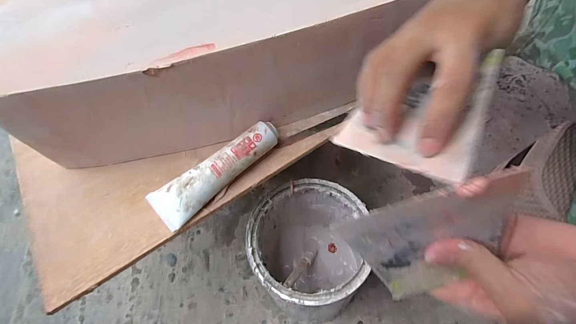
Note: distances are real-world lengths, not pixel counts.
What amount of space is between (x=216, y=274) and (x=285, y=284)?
0.833 ft

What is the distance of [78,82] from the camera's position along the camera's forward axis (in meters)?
0.258

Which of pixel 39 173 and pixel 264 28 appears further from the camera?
pixel 39 173

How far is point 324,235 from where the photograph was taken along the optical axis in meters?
0.528

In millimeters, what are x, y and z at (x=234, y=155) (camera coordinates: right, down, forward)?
(-62, -8, 326)

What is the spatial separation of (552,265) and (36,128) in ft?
1.508

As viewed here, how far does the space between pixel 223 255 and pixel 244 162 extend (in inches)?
12.06

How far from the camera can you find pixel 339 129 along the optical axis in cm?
26.3

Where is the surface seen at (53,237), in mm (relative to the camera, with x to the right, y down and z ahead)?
(-271, 87, 324)

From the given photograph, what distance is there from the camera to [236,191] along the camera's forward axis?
33.7cm

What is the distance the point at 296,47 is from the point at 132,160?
253mm

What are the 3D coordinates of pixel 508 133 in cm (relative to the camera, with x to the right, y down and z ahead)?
(51.7, -6.7, 65.6)

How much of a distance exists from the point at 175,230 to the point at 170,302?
0.961 ft

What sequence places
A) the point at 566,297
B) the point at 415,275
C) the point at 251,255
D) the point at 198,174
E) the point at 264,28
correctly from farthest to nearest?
the point at 251,255
the point at 198,174
the point at 264,28
the point at 415,275
the point at 566,297

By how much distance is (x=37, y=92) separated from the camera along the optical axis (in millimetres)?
258

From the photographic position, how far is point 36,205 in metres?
0.346

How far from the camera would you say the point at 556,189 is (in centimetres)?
39.8

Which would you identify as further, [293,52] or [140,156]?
[140,156]

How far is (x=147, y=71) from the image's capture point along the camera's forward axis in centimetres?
26.2

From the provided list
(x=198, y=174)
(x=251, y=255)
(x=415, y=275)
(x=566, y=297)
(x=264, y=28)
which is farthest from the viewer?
(x=251, y=255)

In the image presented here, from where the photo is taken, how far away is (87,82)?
25.9 centimetres

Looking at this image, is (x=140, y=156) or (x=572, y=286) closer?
(x=572, y=286)

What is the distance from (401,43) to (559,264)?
17.5 centimetres
